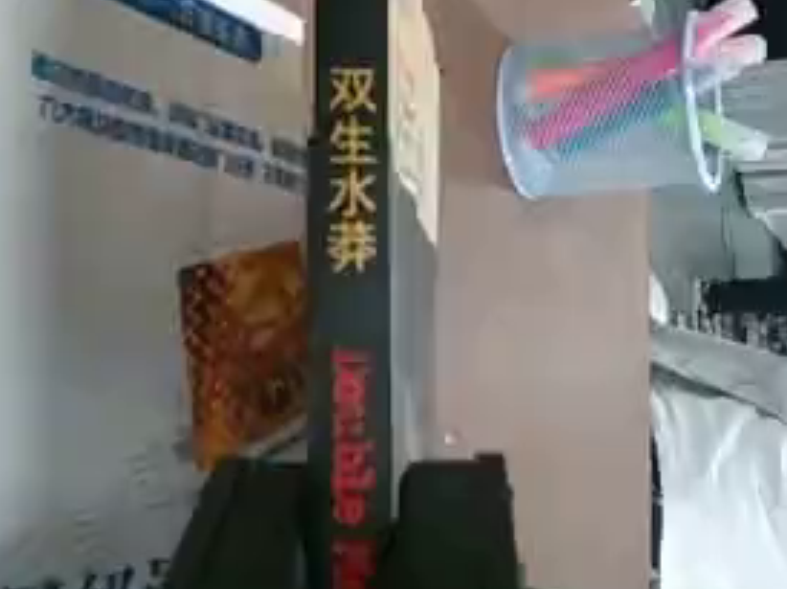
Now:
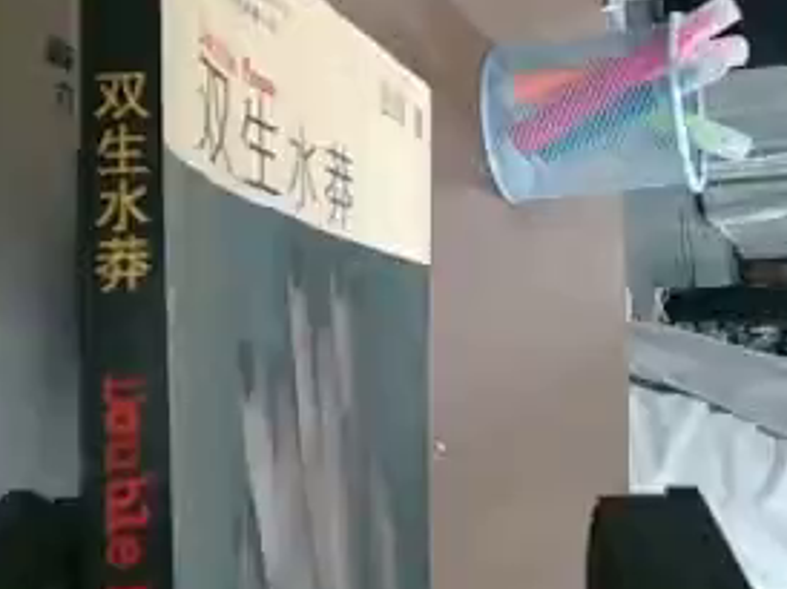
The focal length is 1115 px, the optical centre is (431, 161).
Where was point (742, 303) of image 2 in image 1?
[782, 296]
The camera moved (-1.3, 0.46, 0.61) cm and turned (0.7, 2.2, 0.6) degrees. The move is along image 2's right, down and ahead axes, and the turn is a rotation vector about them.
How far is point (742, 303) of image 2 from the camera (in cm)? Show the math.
Match in image 1: (782, 296)
Lens distortion: small
Without the rotation = (782, 296) rotated by (-0.7, -2.2, -0.6) degrees = (737, 305)
Parallax in x = 737 - 742 = -5 px, too small to triangulate
Depth by eye ≈ 539.9 cm
